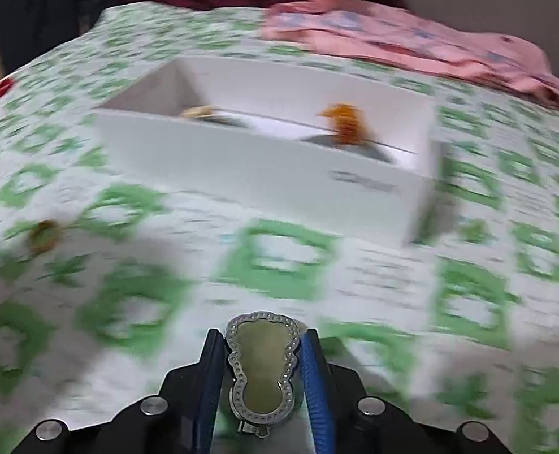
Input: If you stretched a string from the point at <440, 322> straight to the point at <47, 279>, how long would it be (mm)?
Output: 185 mm
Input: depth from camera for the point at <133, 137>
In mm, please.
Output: 177 mm
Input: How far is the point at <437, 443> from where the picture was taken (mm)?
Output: 63 mm
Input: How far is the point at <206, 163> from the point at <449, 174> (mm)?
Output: 154 mm
